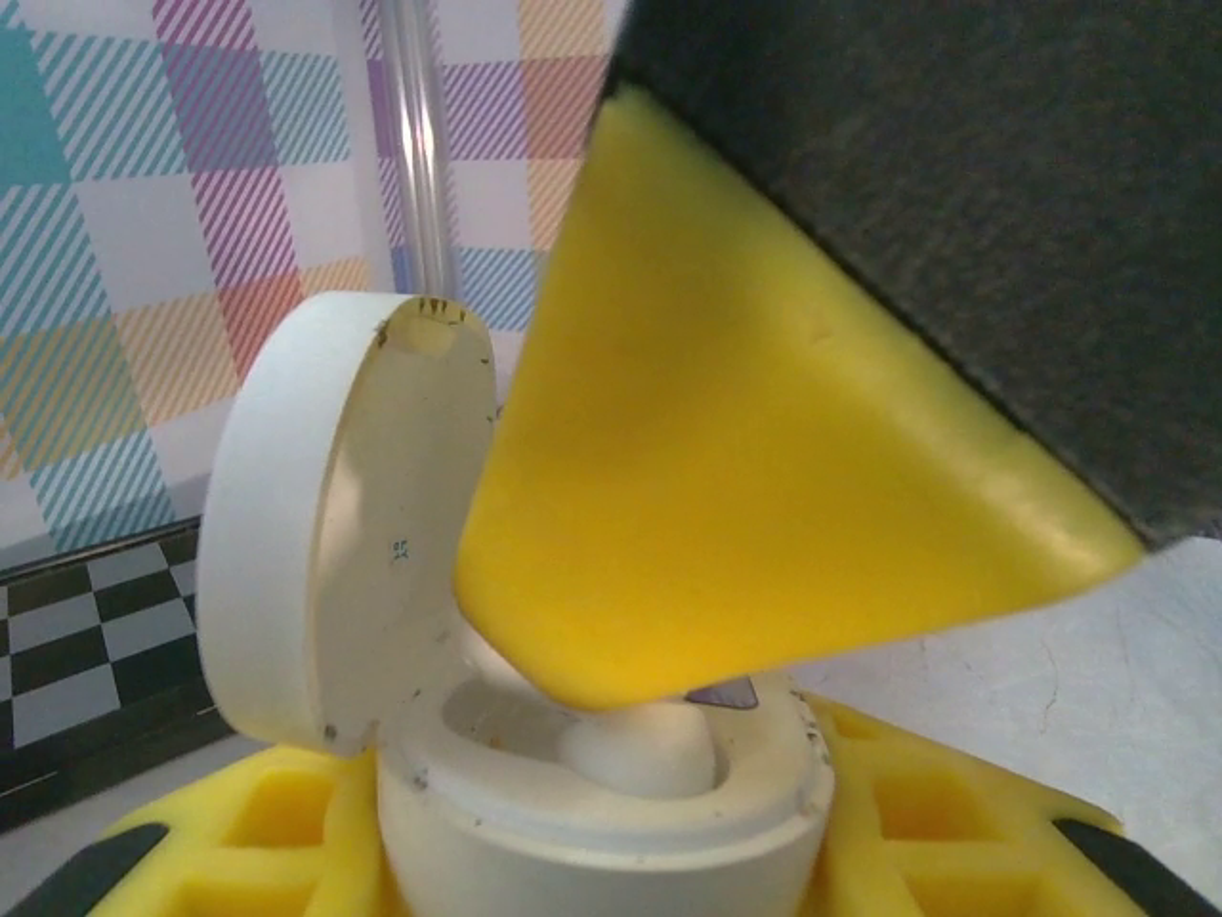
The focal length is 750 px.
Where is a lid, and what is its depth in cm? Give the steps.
Position in the image: (354, 381)
Endpoints: (311, 747), (371, 294)
Size in the image = sqrt((371 - 311)^2 + (747 - 294)^2) = 457 px
Actual size ≈ 3.8 cm
Distance = focal length * actual size / size in the image = 750 * 3.8 / 457 = 6.2 cm
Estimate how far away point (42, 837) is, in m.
0.325
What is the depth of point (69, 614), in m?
0.409
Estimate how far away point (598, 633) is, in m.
0.051
